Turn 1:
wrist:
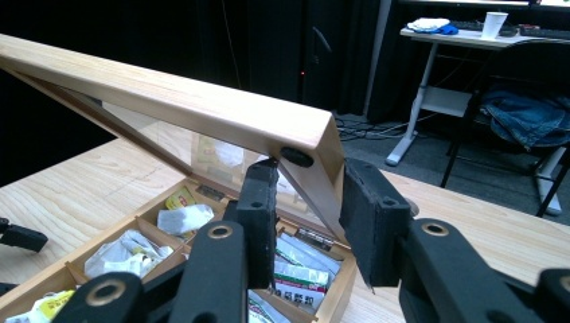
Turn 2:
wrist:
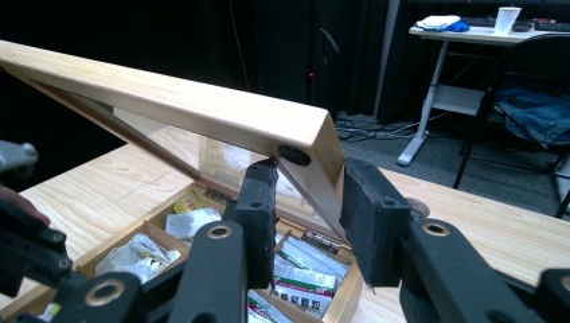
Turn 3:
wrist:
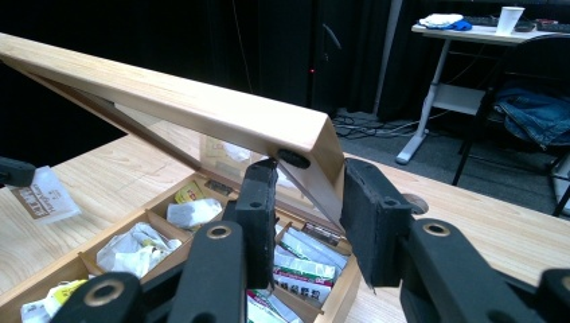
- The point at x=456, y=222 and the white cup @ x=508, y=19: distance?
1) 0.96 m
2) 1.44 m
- 2
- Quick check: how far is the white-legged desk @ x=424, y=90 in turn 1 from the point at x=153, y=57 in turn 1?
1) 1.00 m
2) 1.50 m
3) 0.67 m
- 2
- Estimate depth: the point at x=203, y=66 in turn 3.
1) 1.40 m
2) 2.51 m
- 1
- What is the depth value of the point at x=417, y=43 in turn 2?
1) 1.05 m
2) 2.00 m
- 2
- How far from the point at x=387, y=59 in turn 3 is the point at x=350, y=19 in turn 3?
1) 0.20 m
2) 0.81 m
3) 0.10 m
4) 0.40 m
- 4
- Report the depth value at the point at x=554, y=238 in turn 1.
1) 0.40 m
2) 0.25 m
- 1
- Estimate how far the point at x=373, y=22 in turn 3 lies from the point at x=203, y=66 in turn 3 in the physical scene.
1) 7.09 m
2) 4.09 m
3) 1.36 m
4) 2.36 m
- 3
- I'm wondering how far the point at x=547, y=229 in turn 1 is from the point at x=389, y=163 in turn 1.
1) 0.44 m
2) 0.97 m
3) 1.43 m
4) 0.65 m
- 3
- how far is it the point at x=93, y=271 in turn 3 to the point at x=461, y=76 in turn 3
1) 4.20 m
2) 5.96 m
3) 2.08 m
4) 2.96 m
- 3
